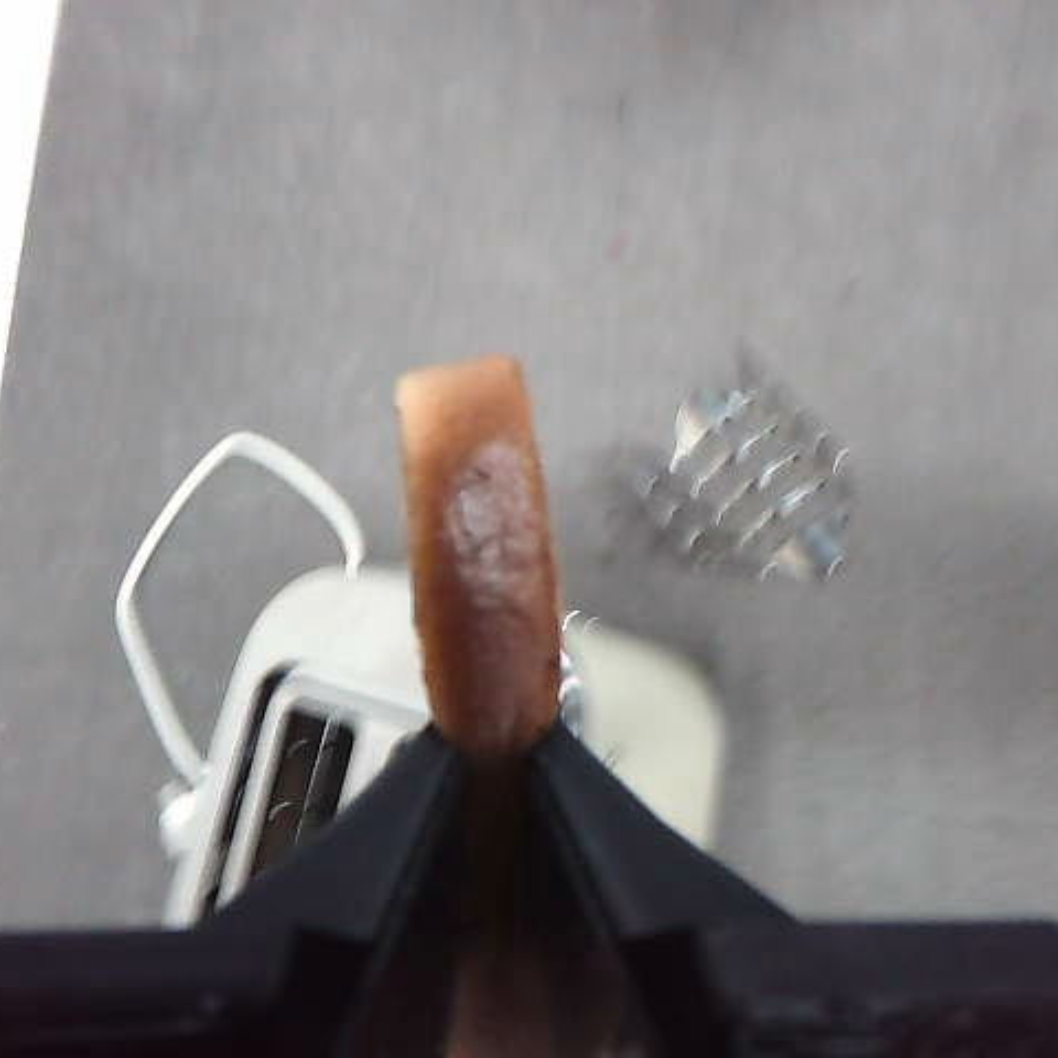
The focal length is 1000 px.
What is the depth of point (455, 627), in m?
0.111
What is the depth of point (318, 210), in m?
0.679
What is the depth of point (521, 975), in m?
0.116
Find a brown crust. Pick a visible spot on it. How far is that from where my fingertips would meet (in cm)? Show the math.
Where the fingertips would meet: pixel (494, 732), depth ≈ 13.3 cm
Brown crust: pixel (474, 497), depth ≈ 11.1 cm
Forward = object depth - fingertip depth = 11.1 - 13.3 = -2.2 cm
Right of the fingertips ≈ -0.2 cm
Down from the fingertips ≈ -3.1 cm
Straight-line distance = sqrt(forward^2 + right^2 + down^2) = sqrt((-2.2)^2 + (-0.2)^2 + (-3.1)^2) = 3.8 cm
